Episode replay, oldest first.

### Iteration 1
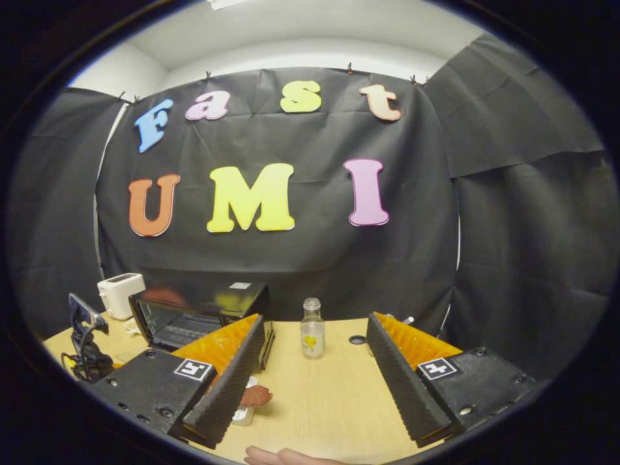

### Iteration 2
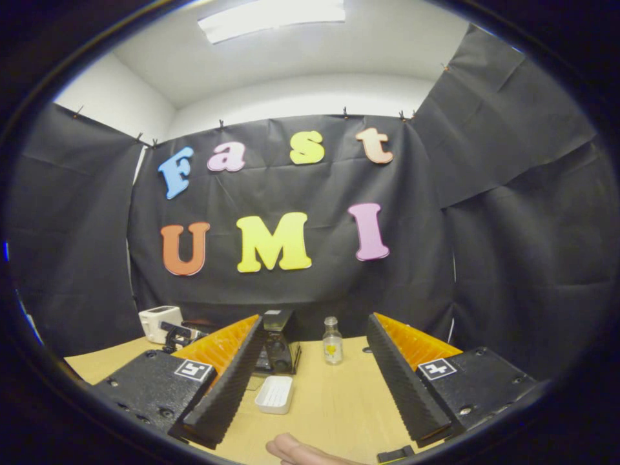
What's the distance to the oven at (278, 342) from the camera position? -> 47.4 centimeters.
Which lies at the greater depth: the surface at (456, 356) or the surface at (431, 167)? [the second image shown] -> The surface at (431, 167).
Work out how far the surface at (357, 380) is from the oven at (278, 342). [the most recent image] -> 26.1 centimeters.
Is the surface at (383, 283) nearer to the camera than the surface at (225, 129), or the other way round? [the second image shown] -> The surface at (383, 283).
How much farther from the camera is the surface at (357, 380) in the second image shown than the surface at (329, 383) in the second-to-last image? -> 8.8 centimeters.
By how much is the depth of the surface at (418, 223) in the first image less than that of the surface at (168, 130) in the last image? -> 80.8 centimeters.
